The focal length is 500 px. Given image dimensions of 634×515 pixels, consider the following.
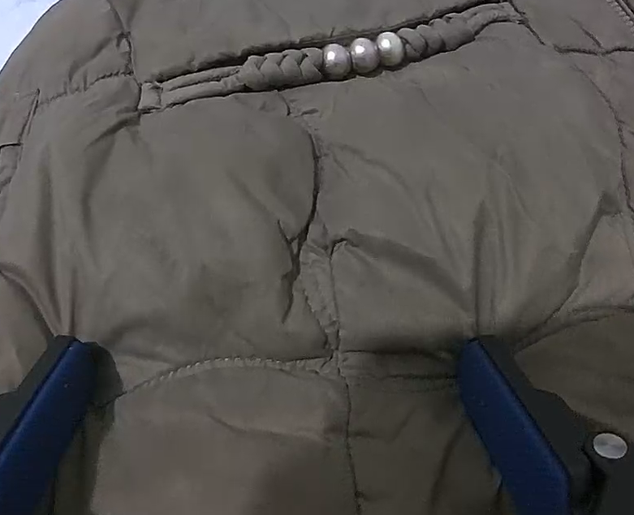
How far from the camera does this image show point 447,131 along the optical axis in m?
0.129

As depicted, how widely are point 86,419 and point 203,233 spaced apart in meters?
0.051

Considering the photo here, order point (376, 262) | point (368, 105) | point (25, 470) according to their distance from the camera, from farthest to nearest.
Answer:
point (368, 105) > point (376, 262) > point (25, 470)

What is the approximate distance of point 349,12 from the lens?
0.152 m

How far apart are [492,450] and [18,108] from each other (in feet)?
0.546

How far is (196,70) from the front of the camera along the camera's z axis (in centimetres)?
14.5

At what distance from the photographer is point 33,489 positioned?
0.070 m

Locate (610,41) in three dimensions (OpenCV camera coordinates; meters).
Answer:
(0.109, -0.074, 0.146)

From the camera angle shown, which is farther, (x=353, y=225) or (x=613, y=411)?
(x=353, y=225)

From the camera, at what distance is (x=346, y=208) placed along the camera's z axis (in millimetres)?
119

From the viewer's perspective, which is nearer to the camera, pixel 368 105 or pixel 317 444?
pixel 317 444

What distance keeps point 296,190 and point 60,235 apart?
0.061 meters

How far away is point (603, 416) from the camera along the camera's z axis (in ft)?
0.295

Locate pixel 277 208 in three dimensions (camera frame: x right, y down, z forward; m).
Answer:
(-0.010, -0.012, 0.119)

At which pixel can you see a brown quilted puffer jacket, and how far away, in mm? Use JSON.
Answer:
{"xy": [360, 147], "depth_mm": 129}

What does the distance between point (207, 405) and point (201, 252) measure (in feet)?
0.115

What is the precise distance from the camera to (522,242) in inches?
4.34

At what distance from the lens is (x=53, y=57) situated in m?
0.150
